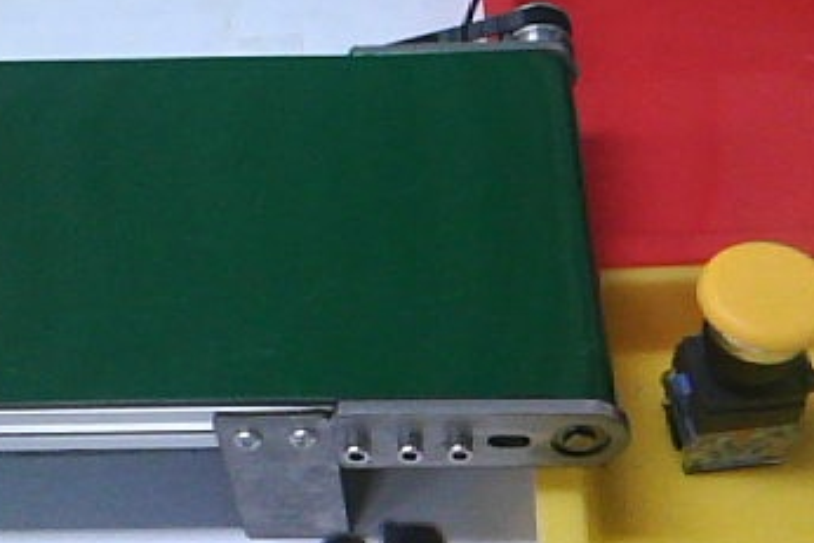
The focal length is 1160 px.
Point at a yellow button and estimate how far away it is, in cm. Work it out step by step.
Pixel: (763, 292)
Edges: (722, 252), (811, 342)
Size in pixels = √((811 - 722)² + (342 - 252)²) = 127 px
Real size ≈ 3.6 cm
Depth = focal length · real size / size in pixels = 1160 · 3.6 / 127 = 32.9 cm
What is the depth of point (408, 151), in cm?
37.6
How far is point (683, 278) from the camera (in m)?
0.390
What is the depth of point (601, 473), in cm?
37.3
